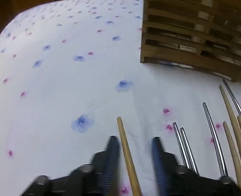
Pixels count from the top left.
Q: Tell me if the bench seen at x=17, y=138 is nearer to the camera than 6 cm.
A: Nope.
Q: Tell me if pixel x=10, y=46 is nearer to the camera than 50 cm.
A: Yep.
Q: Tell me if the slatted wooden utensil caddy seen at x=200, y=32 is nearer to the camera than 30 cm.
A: Yep.
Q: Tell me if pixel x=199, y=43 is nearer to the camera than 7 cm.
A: Nope.
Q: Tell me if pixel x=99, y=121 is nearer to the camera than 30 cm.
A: Yep.
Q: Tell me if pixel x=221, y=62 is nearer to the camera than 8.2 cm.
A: Nope.
